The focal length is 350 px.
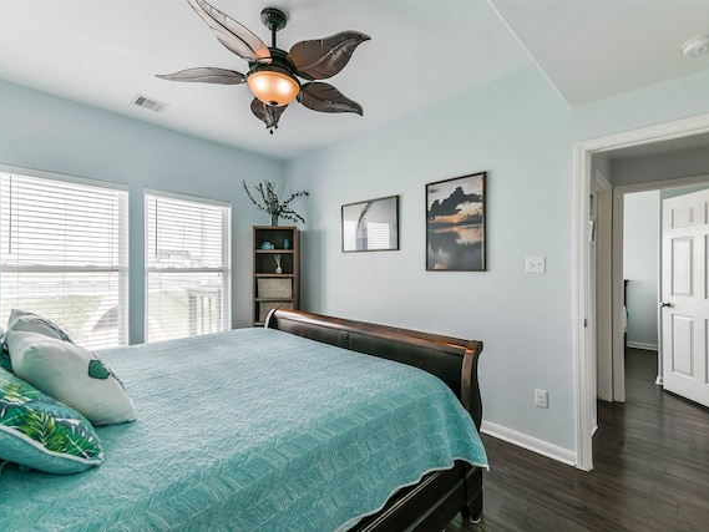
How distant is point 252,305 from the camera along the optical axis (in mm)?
4120

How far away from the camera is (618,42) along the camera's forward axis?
167 centimetres

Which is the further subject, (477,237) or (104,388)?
(477,237)

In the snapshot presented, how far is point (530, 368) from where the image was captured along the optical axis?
2511 mm

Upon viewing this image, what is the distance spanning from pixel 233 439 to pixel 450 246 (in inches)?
90.4

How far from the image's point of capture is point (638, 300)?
5603mm

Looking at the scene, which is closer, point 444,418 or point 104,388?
point 104,388

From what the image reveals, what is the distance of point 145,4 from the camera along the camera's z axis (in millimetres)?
1851

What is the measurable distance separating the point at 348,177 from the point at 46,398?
3.25 m

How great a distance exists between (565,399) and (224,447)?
2270 millimetres

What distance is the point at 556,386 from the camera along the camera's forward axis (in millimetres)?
2393

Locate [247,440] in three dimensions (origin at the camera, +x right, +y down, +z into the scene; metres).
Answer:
(-0.33, 0.54, 1.06)

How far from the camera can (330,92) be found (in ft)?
6.87

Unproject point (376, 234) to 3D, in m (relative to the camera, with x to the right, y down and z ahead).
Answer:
(0.22, -0.31, 3.47)

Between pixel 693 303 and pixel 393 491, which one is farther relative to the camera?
pixel 693 303

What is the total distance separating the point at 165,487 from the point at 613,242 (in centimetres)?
401

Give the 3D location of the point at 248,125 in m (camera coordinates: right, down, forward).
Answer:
(-1.06, -1.41, 3.43)

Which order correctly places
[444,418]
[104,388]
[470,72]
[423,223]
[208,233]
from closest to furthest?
[104,388] < [444,418] < [470,72] < [423,223] < [208,233]

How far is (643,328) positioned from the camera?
5.50 meters

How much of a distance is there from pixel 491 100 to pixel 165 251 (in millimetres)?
3321

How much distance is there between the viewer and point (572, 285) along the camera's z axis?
2.31 m

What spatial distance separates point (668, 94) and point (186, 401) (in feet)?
9.73

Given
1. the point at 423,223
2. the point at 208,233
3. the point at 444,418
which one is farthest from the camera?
the point at 208,233
